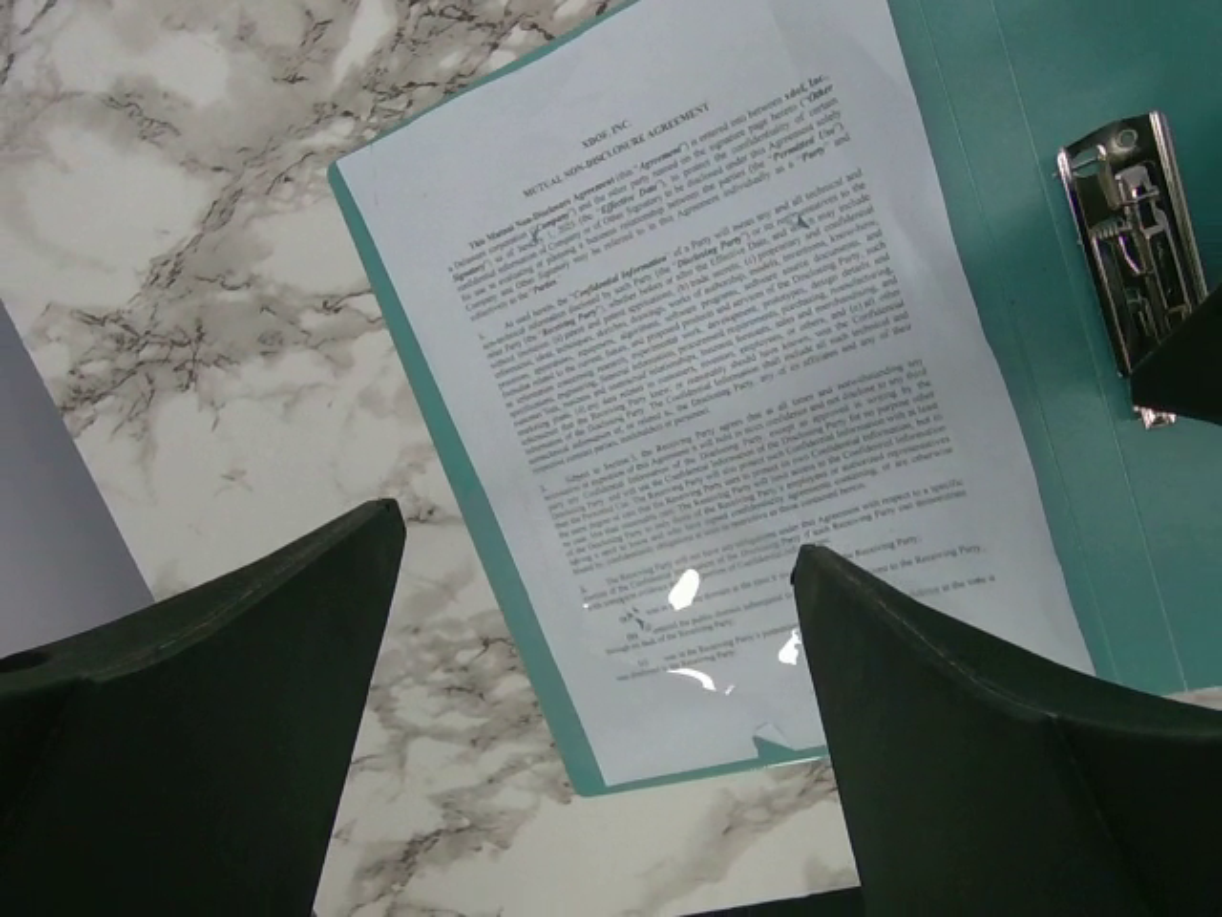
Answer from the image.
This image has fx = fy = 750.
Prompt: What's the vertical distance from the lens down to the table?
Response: The camera is at 0.293 metres.

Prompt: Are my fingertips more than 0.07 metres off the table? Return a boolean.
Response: True.

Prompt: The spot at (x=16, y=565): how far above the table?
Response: It's 0.033 metres up.

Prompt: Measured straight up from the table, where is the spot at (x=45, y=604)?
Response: Its height is 0.030 metres.

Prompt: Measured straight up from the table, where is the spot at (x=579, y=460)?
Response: Its height is 0.000 metres.

